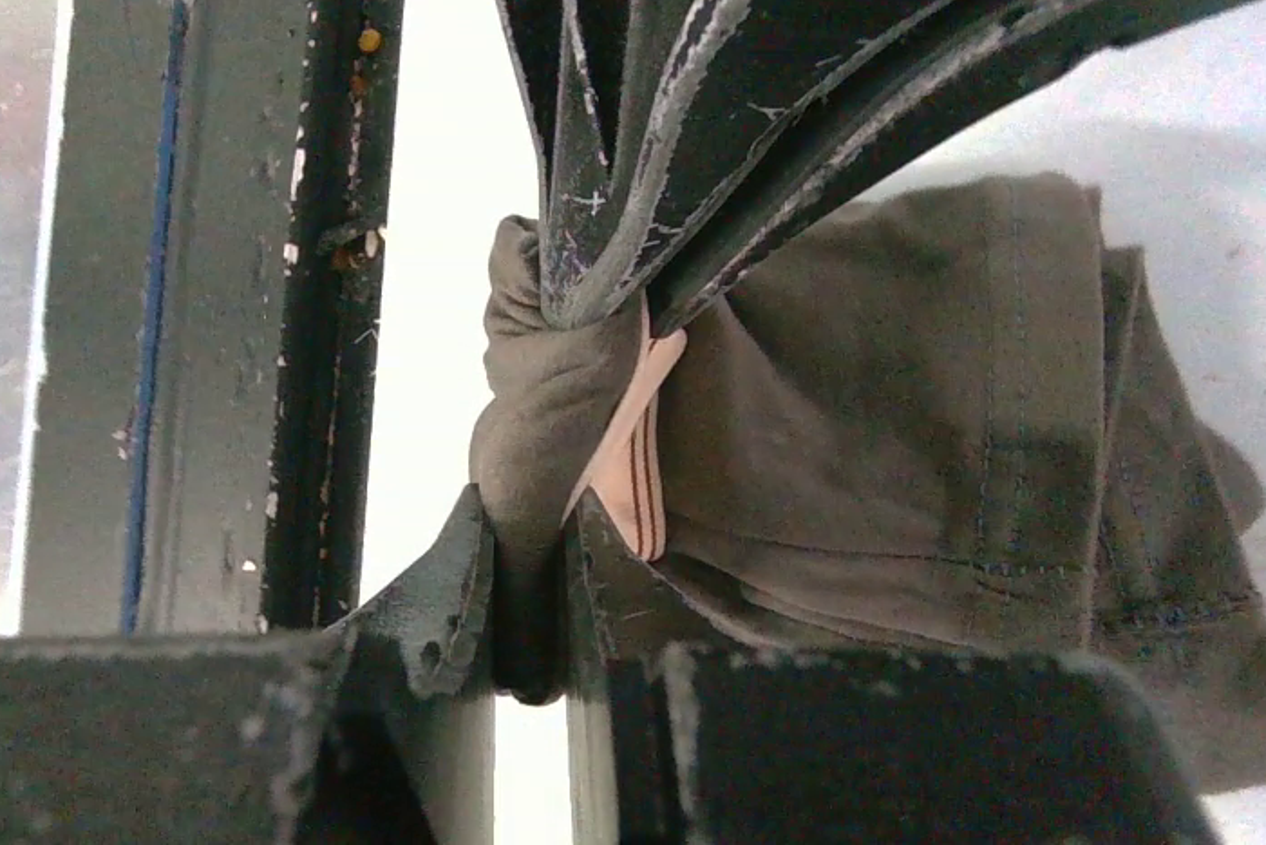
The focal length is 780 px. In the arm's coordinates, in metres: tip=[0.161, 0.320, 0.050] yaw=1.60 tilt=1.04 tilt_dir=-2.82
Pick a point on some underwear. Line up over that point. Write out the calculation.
Underwear: pixel (885, 411)
Where the gripper would land: (609, 498)
Gap right in the image ≈ 0.062 m
Gap up in the image ≈ 0.017 m
Image right, in the arm's axes = (cos(yaw), sin(yaw)) = (cos(1.60), sin(1.60)) = (-0.029, 1.000)
Image up, in the arm's axes = (-sin(yaw), cos(yaw)) = (-1.000, -0.029)
Move = gap right × image right + gap up × image up = 0.062 × (-0.029, 1.000) + 0.017 × (-1.000, -0.029) = (-0.019, 0.062) m
Goal = tip + move = (0.161, 0.320) + (-0.019, 0.062) = (0.142, 0.382) m
Length of the move = √((-0.019)² + 0.062²) = 0.065 m
Lined up to begin with (within 0.02 m)? 0.065 ≥ 0.02, so no
